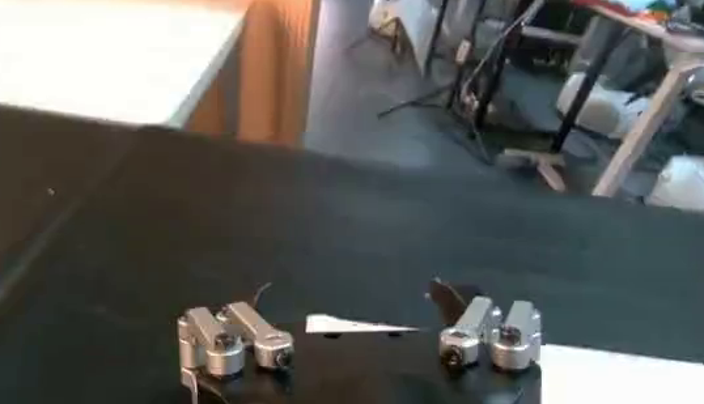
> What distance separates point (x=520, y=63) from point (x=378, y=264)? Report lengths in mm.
4014 mm
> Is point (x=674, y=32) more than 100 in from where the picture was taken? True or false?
false
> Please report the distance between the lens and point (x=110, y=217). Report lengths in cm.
30.9 cm
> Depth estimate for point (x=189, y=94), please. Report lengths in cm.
48.6 cm
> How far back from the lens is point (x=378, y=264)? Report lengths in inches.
12.7 in
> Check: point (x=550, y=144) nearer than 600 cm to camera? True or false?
true
